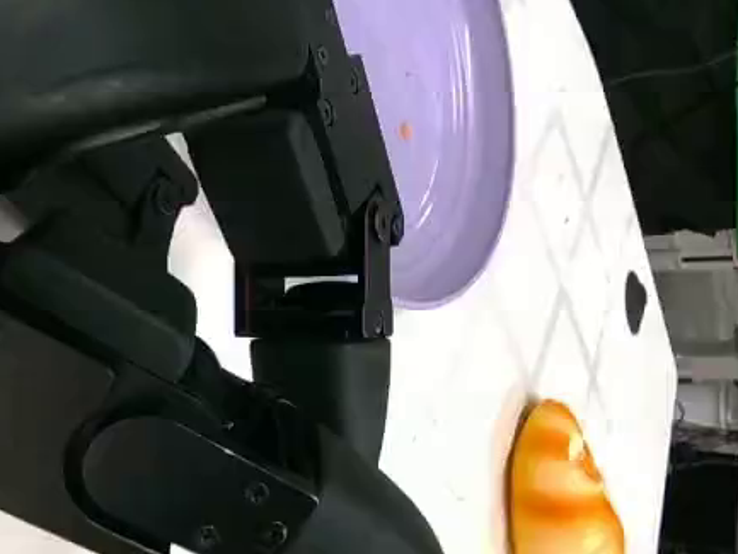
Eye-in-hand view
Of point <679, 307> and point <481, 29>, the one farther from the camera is point <679, 307>.
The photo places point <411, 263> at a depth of 0.29 m.
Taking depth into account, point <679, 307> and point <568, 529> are 1.94 m apart.
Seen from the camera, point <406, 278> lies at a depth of 0.28 m.
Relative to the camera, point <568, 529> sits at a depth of 0.37 m.
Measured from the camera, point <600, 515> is 0.38 m away.
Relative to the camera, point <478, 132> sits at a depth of 0.35 m.
